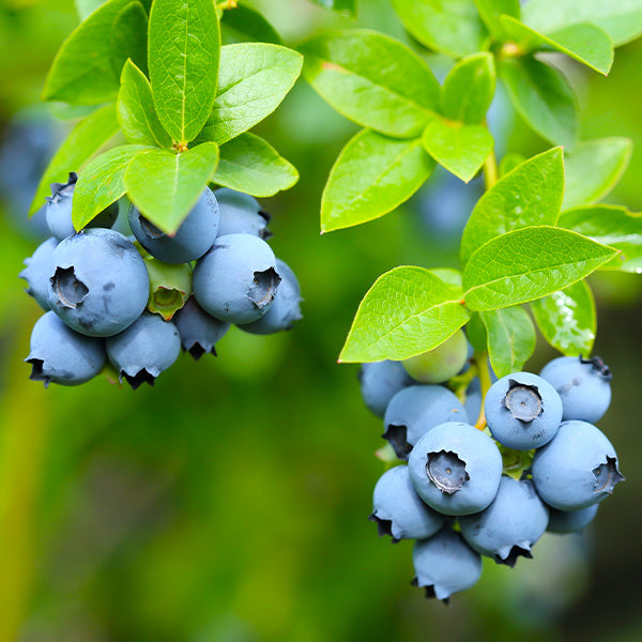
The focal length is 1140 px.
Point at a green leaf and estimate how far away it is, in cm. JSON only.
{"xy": [529, 265], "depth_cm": 16.4}
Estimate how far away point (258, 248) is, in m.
0.164
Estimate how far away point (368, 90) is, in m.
0.196
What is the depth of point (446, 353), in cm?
17.7
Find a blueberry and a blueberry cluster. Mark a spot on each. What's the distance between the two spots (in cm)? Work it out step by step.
Blueberry: at (97, 283), depth: about 15.7 cm
Blueberry cluster: at (130, 293), depth: about 16.0 cm
Gap in the image plane: about 0.4 cm
Depth gap = 16.0 - 15.7 = 0.3 cm
Total distance = sqrt(gap in the image plane^2 + depth gap^2) = sqrt(0.4^2 + 0.3^2) = 0.5 cm
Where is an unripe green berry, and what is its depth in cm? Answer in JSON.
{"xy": [439, 361], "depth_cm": 17.7}
